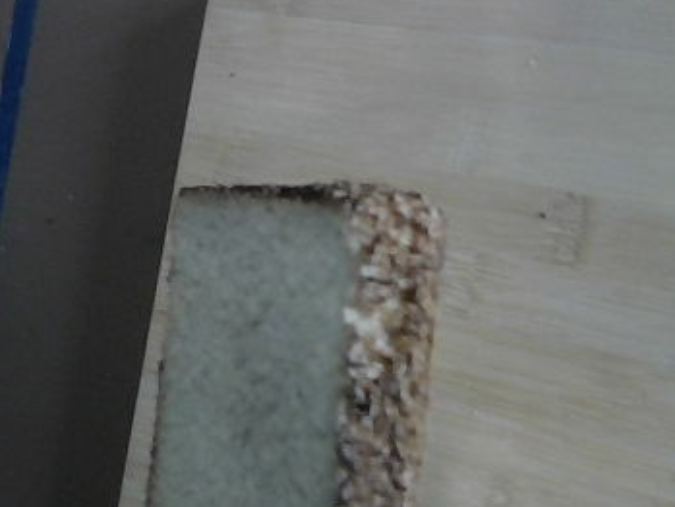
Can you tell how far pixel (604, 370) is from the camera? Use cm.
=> 25.7 cm
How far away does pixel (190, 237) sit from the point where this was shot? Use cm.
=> 15.2 cm
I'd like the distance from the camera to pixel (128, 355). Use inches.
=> 12.5 in
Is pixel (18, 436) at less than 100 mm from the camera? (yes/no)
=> no
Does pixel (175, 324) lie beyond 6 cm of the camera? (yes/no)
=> yes
